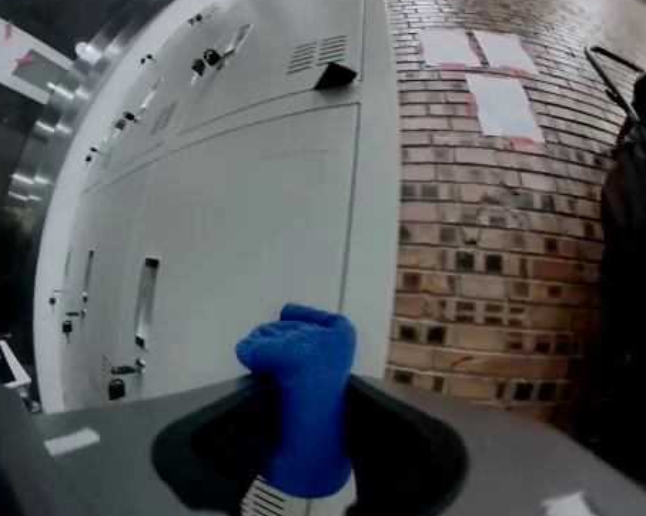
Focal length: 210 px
measured depth of the point at (314, 347)	9.1 centimeters.
d(the point at (409, 315), the point at (381, 369))	43.4 centimeters.
the point at (409, 315) depth (from camera)	50.3 centimeters.
d(the point at (253, 258), the point at (303, 362))	9.7 centimeters.
